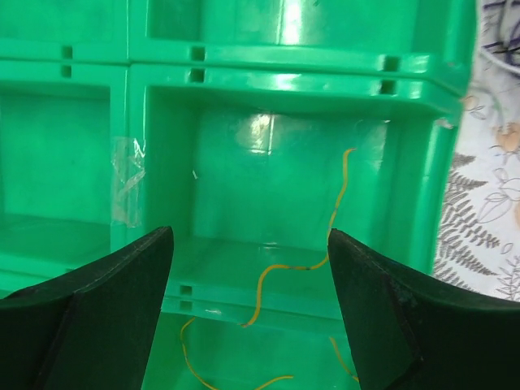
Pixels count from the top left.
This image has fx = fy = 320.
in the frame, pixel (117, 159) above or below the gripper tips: above
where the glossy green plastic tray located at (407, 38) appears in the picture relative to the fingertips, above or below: above
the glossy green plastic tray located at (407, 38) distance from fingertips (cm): 16.9
